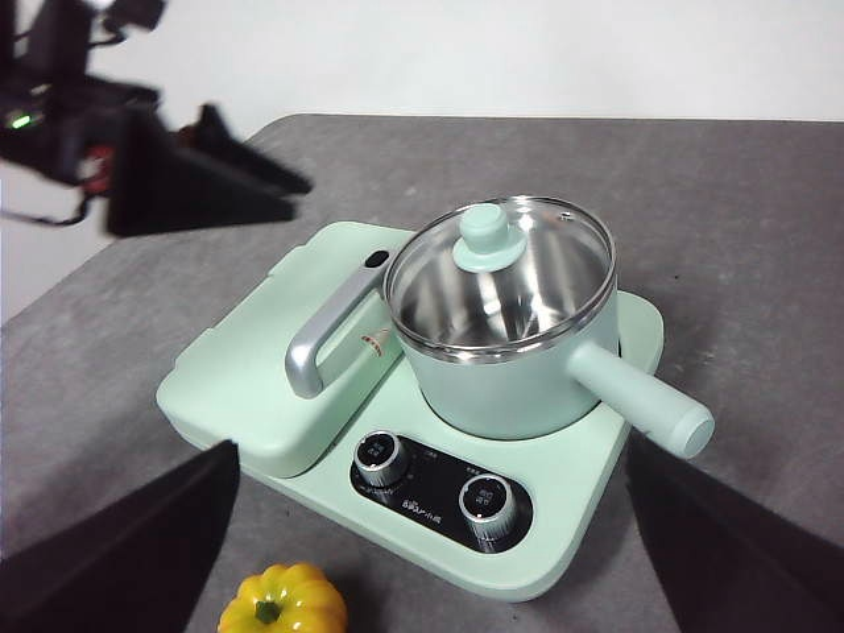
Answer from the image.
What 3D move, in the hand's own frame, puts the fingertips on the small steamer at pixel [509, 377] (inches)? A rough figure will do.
right 2, down 4, forward 8
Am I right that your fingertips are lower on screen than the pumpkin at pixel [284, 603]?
no
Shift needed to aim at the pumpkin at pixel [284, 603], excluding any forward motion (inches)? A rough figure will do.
left 4, down 9
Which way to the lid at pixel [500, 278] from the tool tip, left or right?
right
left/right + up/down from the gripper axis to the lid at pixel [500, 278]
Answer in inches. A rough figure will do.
right 2, down 2
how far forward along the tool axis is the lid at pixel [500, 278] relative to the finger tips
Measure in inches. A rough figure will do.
11
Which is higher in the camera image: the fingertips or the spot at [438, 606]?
the fingertips
